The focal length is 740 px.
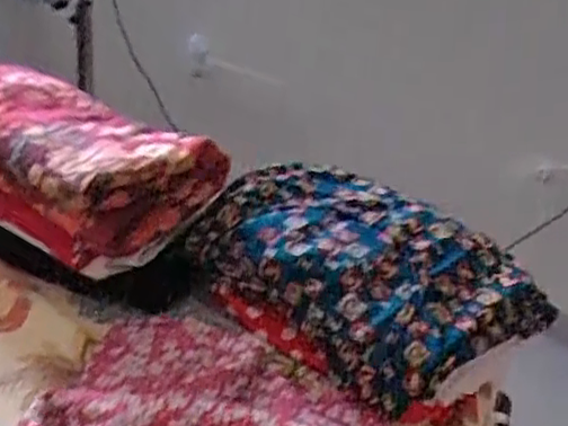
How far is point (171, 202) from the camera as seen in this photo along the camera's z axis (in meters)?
0.601

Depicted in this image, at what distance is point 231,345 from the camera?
0.552 metres

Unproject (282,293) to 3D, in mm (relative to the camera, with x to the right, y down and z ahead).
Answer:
(-1, 62, 572)

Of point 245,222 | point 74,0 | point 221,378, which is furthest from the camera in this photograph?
point 74,0

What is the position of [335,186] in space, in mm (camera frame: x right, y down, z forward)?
(45, -23, 655)

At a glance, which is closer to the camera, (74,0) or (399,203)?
(399,203)

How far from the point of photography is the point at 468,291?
56.5 centimetres

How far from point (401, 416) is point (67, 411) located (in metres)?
0.228

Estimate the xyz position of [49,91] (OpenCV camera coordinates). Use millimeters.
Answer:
(-225, -116, 703)

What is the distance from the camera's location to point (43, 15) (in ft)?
4.479

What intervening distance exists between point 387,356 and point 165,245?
19.9 centimetres

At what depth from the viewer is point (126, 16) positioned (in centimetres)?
134.9

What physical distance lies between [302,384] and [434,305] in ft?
0.368

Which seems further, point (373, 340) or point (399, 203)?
point (399, 203)

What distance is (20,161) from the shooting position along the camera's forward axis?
1.883ft

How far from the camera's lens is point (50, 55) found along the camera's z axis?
1448 millimetres

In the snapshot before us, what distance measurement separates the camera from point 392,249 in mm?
572

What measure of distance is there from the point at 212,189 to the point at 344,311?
6.12 inches

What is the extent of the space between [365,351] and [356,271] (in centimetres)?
6.1

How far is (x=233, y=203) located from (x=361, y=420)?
19.8 cm

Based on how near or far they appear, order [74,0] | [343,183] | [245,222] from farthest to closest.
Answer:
[74,0] > [343,183] > [245,222]

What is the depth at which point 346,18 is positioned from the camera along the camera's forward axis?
0.386m
